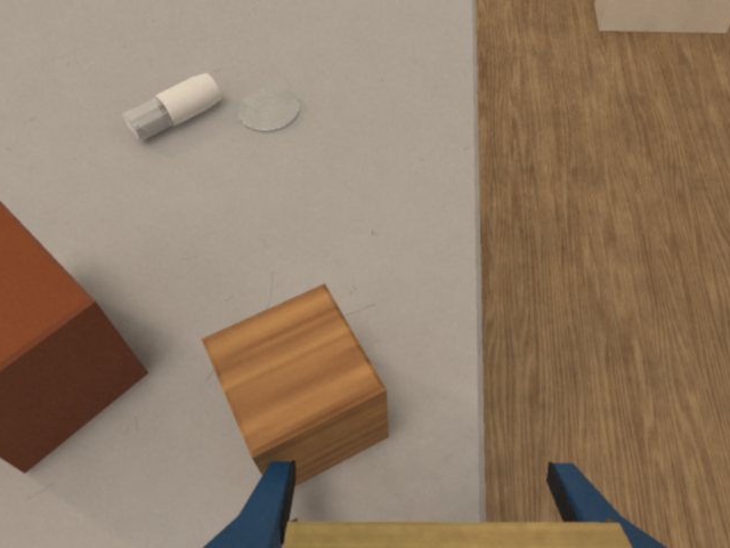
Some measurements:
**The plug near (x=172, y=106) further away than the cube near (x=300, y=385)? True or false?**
true

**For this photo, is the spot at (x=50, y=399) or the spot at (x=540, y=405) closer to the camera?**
the spot at (x=50, y=399)

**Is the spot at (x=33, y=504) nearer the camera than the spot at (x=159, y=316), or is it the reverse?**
the spot at (x=33, y=504)

